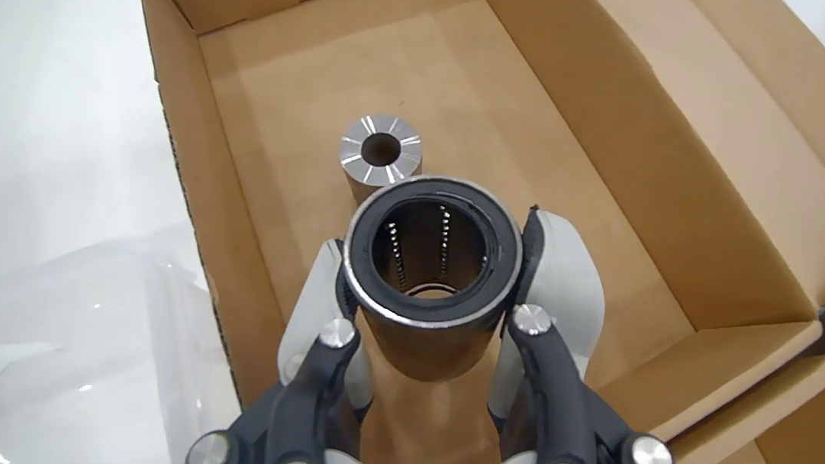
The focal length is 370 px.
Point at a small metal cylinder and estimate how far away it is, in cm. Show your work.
Position in the image: (379, 153)
Opposite edges: (343, 169), (416, 132)
Size in the image = √((416 - 343)² + (169 - 132)²) = 82 px
Actual size ≈ 3.7 cm
Distance = focal length × actual size / size in the image = 370 × 3.7 / 82 = 16.7 cm
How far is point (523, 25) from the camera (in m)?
0.236
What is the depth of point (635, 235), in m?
0.210
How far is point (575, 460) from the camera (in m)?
0.061
